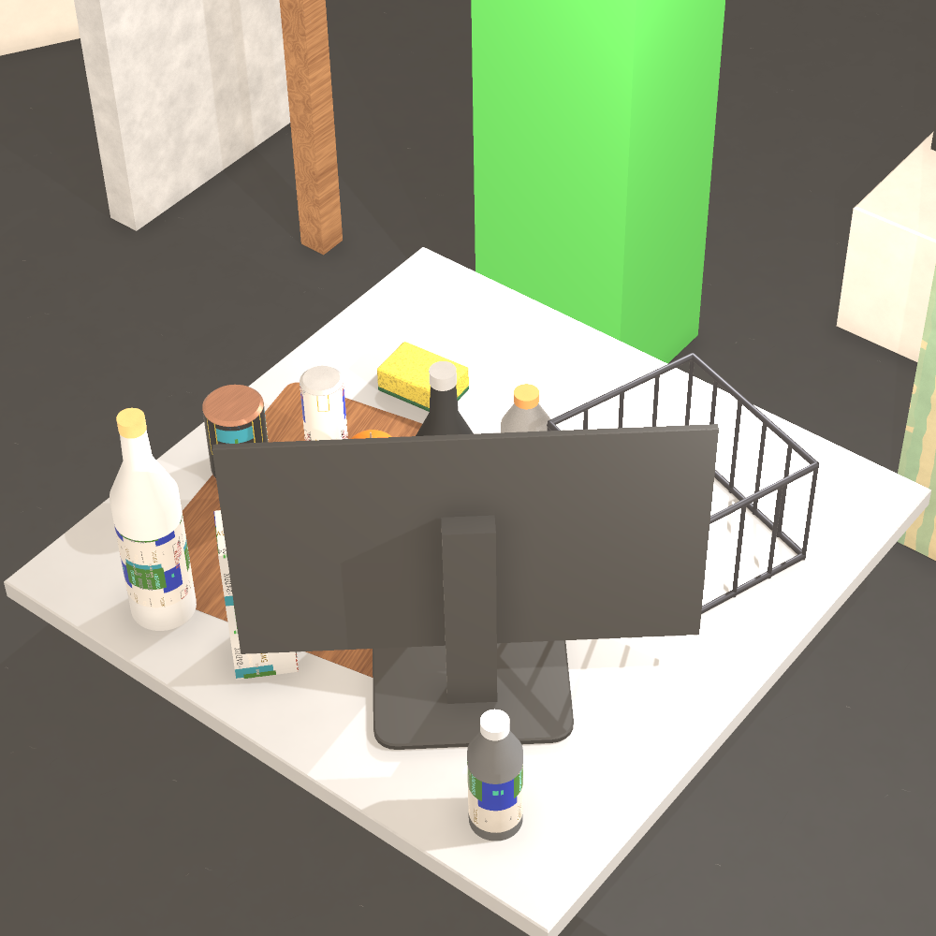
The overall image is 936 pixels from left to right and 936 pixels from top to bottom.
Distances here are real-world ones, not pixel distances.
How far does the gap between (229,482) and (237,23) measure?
7.515 feet

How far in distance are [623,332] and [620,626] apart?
1.473 meters

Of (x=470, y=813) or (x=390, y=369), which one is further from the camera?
(x=390, y=369)

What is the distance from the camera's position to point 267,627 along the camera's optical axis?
223.6 cm

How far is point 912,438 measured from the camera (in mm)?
3385

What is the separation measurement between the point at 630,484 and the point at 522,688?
0.324 m

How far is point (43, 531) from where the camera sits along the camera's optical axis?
3.603 meters

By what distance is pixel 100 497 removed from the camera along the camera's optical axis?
12.006 feet

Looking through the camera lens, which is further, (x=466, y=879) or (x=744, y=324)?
(x=744, y=324)

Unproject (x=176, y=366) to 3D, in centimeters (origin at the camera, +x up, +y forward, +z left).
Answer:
(19.1, 390.6, 54.8)

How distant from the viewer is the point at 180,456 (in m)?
2.601

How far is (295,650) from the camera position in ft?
7.425

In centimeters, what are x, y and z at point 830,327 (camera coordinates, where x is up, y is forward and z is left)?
(26.8, 395.8, -69.1)

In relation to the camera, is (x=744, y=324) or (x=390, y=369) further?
(x=744, y=324)

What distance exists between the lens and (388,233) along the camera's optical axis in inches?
164.75

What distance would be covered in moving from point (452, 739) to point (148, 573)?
39.0 centimetres

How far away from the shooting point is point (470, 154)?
172.11 inches
